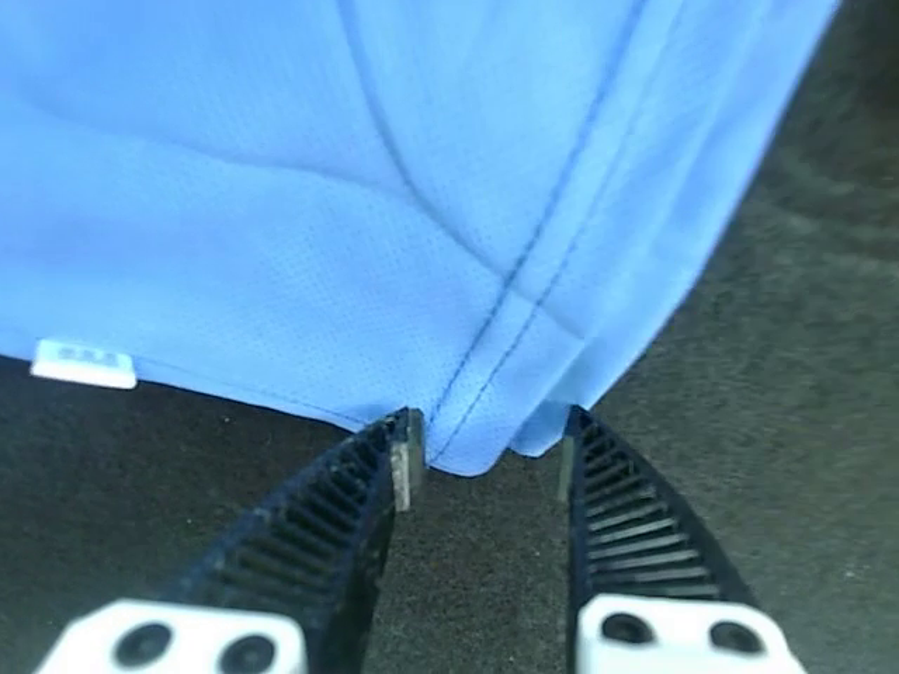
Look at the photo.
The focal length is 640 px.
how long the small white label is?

It's 20 millimeters long.

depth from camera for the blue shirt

Its depth is about 125 millimeters.

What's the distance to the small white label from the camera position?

About 133 millimeters from the camera.

